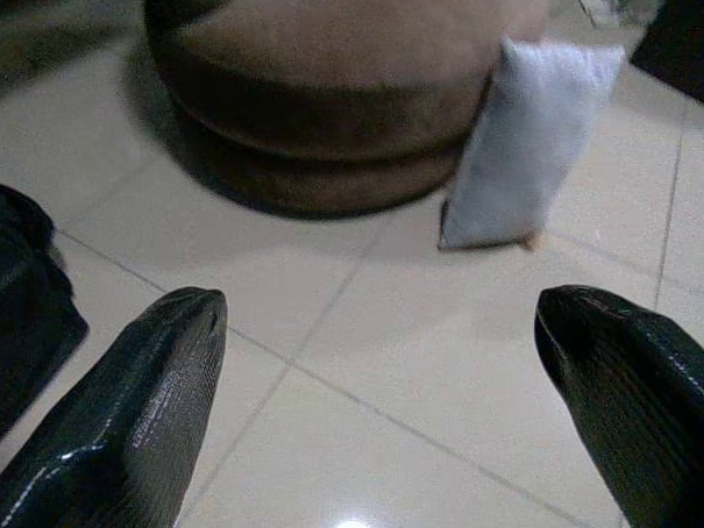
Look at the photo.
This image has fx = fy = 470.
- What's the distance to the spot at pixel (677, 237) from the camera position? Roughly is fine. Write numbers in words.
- one thousand eighty-one millimetres
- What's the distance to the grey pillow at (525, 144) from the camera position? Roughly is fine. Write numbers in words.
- eight hundred thirty-nine millimetres
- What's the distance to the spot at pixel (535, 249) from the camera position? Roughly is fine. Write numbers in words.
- one thousand twenty-seven millimetres
